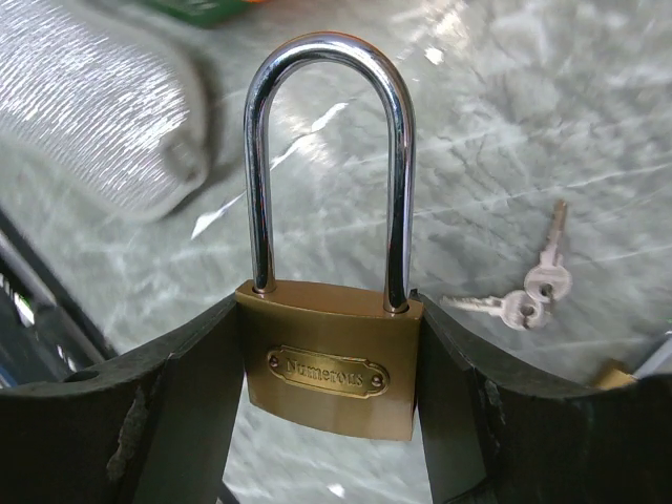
What is the depth value of point [81, 326]?
a. 0.27 meters b. 0.55 meters c. 1.14 meters
a
From this vantage point, how far off is point [445, 237]?
a. 0.19 meters b. 0.10 meters c. 0.72 meters d. 0.37 meters
a
Straight-line distance, point [506, 84] to the brass padlock at [331, 368]?
a. 0.13 meters b. 0.06 meters c. 0.03 meters d. 0.01 meters
a
